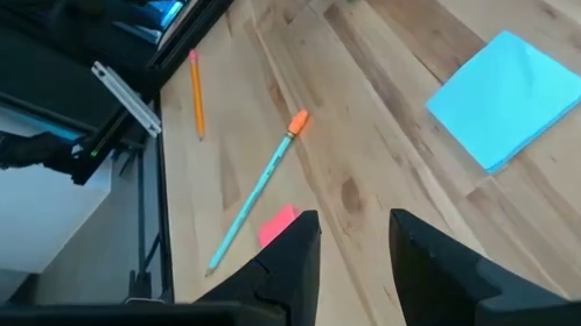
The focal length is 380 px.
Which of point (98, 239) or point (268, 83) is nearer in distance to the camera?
point (268, 83)

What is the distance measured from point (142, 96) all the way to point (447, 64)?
557 millimetres

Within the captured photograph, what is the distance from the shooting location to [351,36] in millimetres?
375

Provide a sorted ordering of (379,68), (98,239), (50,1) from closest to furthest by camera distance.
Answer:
(379,68)
(50,1)
(98,239)

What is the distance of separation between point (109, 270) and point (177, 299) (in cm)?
245.5

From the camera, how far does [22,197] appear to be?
2.95 metres

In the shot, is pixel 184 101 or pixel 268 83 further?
pixel 184 101

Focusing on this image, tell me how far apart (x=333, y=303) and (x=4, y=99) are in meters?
2.96

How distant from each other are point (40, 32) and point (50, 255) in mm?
3398

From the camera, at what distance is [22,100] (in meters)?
2.59

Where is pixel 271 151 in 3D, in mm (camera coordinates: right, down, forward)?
(-19, -12, 403)

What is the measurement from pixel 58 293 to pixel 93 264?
1.796 ft

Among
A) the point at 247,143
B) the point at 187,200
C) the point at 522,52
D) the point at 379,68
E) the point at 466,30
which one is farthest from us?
the point at 187,200

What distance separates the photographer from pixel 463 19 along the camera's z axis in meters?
0.29

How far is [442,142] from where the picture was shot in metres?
0.26

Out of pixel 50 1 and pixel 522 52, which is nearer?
pixel 522 52

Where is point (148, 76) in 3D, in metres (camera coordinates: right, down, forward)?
(-0.243, -0.150, 0.677)

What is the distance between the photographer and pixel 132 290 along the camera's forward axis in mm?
421

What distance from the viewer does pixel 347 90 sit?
0.35 meters

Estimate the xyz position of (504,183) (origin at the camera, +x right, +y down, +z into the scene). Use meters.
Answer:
(0.132, 0.013, 0.223)

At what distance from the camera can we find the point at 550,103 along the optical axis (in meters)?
0.22

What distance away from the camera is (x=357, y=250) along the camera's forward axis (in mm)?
282

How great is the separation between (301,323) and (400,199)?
215 mm
